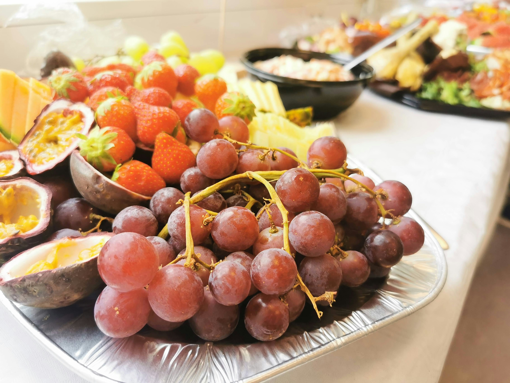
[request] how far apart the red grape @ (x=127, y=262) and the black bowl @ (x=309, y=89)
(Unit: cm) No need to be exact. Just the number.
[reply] 29
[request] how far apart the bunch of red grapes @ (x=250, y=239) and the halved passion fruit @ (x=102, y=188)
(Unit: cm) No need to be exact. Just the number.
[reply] 9
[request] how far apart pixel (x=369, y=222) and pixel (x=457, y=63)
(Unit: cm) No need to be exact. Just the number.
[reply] 44
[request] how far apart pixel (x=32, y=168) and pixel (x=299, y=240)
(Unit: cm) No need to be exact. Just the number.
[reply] 16
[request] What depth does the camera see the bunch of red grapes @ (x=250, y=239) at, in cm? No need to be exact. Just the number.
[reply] 19
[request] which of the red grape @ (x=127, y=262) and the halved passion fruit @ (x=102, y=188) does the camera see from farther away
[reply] halved passion fruit
